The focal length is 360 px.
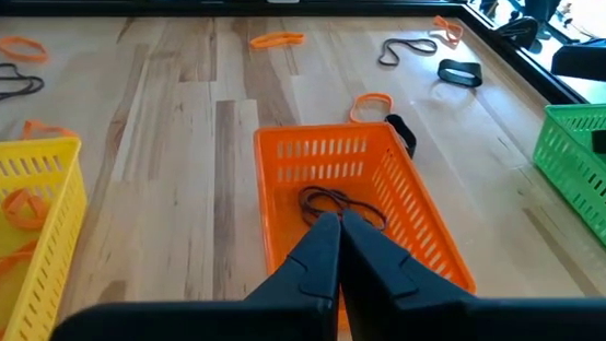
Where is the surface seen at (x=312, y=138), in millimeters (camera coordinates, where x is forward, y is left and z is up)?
(284, -8, 26)

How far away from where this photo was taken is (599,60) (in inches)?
9.07

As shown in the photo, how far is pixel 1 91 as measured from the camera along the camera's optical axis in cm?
37.7

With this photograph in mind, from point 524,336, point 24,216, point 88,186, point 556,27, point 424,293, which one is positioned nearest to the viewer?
point 524,336

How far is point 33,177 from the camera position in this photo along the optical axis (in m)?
0.262

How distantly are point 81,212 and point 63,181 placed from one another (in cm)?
5.0

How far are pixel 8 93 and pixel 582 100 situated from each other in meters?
0.636

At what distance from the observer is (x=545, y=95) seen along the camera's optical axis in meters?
0.439

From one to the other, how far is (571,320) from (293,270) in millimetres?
43

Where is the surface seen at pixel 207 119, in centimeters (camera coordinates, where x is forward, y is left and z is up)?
(36.8, 9.8, 5.3)

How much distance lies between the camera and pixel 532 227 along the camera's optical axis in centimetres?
29.7

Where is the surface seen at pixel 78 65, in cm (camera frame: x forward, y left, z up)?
(42.3, 26.7, 12.6)

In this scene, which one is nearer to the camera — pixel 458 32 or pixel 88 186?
pixel 88 186

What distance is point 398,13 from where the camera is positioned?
0.584 meters

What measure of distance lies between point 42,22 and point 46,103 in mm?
206

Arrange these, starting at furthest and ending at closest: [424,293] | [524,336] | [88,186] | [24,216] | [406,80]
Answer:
[406,80]
[88,186]
[24,216]
[424,293]
[524,336]

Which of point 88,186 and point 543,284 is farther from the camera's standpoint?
point 88,186

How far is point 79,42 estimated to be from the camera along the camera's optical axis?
46.0 cm

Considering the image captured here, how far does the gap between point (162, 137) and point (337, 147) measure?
17.3cm

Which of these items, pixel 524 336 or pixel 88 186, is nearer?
pixel 524 336

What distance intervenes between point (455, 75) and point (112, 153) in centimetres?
40.0

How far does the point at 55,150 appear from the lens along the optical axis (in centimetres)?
25.3

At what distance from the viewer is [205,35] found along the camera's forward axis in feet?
1.627
